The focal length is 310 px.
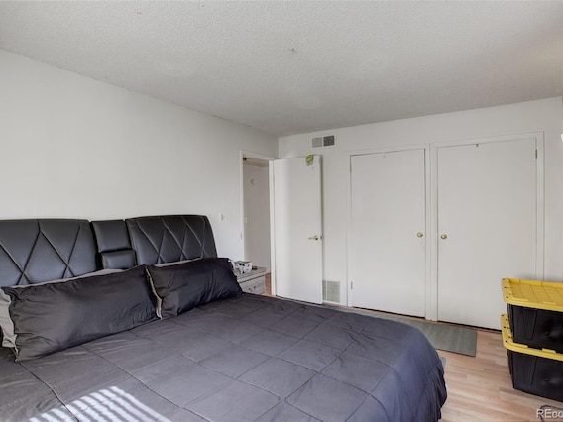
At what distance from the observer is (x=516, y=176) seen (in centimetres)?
314

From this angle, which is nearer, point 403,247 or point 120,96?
point 120,96

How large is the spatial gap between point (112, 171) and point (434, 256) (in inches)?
134

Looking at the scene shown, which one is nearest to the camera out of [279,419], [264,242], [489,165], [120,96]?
[279,419]

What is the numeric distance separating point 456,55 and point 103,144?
2.70m

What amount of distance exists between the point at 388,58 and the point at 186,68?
57.0 inches

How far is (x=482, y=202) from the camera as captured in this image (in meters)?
3.30

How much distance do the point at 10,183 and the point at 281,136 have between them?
3.26 m

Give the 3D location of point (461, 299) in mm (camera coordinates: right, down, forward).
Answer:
(2007, 988, 3420)

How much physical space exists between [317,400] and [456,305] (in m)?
2.93

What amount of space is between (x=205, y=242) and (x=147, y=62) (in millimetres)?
1599

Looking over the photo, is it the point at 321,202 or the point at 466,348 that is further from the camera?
the point at 321,202

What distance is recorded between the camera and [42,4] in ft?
5.09

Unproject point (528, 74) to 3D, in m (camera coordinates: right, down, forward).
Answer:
(1.95, -1.08, 2.42)

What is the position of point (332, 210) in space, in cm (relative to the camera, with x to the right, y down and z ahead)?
(70, -1, 421)

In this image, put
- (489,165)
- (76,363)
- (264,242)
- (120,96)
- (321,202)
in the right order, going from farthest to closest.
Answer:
(264,242), (321,202), (489,165), (120,96), (76,363)

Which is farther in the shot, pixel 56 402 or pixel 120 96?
pixel 120 96

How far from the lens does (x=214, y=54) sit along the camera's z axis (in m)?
2.08

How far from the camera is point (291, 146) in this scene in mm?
4515

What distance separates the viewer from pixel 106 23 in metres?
1.71

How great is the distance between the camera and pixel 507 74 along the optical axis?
94.9 inches

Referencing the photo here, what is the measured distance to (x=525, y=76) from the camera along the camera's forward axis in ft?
8.06

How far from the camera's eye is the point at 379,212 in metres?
3.87
